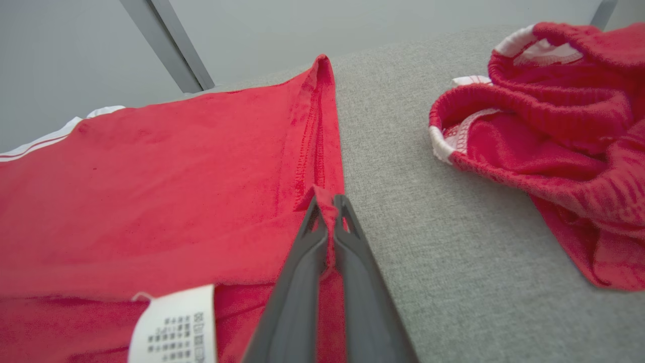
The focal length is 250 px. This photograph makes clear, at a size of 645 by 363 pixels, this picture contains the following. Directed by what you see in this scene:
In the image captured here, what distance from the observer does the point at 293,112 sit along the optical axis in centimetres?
18.8

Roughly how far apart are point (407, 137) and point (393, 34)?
47.5 centimetres

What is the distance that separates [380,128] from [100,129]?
0.260 m

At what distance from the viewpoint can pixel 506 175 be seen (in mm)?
102

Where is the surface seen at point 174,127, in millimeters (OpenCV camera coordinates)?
(-131, -47, 213)

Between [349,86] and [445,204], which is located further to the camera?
[349,86]

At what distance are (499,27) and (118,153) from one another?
407 mm

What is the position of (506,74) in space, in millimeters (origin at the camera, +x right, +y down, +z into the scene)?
(101, -60, 135)

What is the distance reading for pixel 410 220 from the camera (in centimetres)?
12.7

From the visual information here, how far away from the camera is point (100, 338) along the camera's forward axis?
0.351 ft

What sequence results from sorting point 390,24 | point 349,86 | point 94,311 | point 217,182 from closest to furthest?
point 94,311
point 217,182
point 349,86
point 390,24

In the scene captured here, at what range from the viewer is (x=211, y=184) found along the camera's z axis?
0.162 metres

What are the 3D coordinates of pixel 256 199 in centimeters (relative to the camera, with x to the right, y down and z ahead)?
(-4.0, 1.1, 14.7)

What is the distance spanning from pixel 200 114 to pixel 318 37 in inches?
15.43

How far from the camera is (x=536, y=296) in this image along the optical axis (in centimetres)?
9.9

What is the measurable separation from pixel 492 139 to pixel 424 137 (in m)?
0.040

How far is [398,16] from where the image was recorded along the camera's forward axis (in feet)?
1.662

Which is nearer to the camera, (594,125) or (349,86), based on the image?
(594,125)

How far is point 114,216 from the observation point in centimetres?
15.7

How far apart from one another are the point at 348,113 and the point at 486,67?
12.8 centimetres

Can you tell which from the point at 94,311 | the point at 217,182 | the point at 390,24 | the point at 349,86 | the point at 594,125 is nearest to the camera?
the point at 594,125

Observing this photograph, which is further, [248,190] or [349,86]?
[349,86]

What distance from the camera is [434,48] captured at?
0.251 meters
